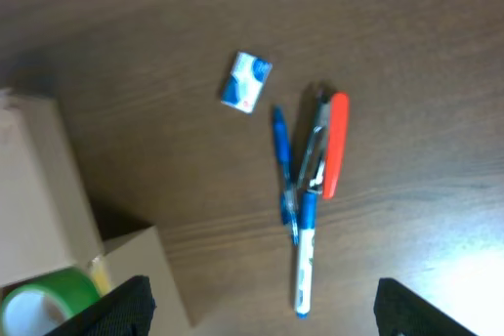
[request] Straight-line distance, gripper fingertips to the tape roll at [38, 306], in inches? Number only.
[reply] 16.5
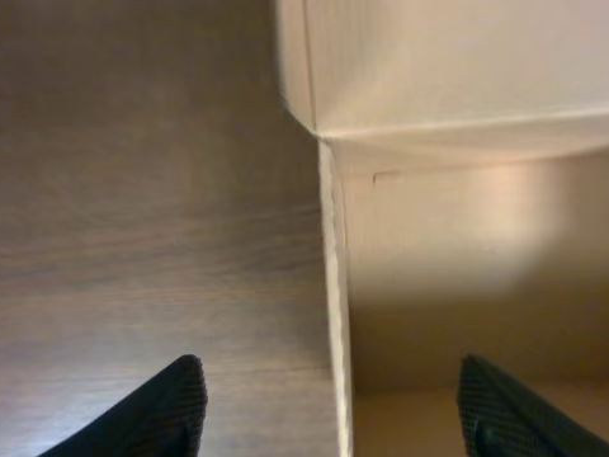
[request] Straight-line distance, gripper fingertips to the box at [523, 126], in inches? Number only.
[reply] 4.7
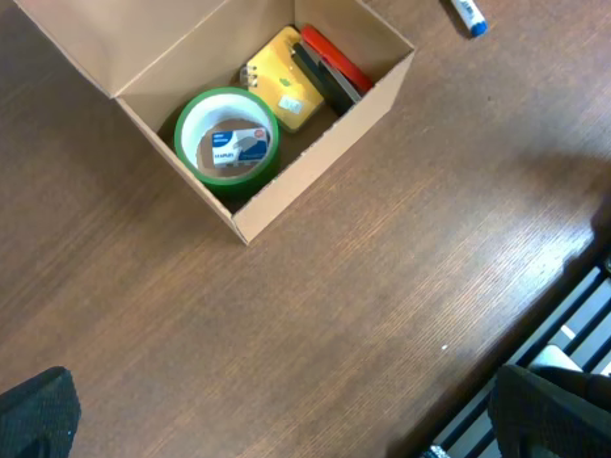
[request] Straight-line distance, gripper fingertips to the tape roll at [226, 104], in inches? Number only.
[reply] 13.0
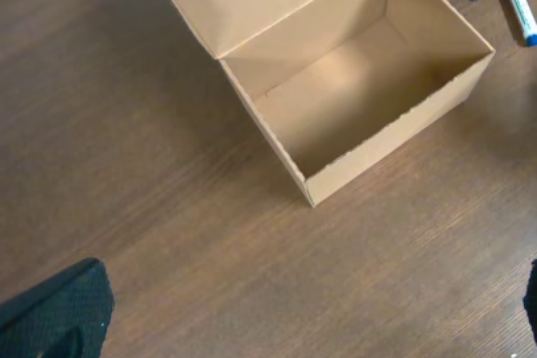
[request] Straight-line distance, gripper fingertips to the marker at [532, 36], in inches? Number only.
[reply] 17.2
